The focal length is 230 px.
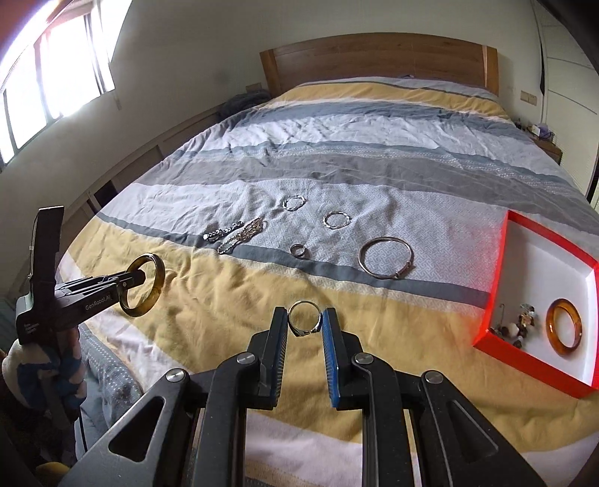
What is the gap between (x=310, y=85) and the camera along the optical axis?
1.24 meters

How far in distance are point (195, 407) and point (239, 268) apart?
0.26 m

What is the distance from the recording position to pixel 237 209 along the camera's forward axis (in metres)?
0.41

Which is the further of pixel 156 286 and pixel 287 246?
pixel 287 246

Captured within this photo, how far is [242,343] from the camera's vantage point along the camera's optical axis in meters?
0.22

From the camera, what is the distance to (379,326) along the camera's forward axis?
21.7cm

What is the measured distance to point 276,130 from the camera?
2.573ft

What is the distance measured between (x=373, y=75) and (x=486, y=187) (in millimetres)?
1502

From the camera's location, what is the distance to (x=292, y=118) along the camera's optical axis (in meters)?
0.92

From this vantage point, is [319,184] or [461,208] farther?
[319,184]

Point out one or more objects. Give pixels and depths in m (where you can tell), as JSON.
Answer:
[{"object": "window", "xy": [49, 75]}, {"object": "watch", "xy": [221, 234], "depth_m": 0.371}, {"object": "chain", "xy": [242, 236]}, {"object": "silver ring", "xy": [305, 318]}, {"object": "striped bedcover", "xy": [374, 150], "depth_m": 0.513}, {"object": "orange bangle", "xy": [563, 328]}]

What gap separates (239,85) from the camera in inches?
66.97

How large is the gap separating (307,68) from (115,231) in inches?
69.38

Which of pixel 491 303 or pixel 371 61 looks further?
pixel 371 61

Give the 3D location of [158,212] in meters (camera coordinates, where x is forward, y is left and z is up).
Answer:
(0.497, 0.373, 0.109)

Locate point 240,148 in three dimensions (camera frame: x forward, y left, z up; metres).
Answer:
(0.713, 0.222, 0.365)

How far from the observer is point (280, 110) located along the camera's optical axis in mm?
1144

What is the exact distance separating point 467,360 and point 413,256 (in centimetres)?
14.6
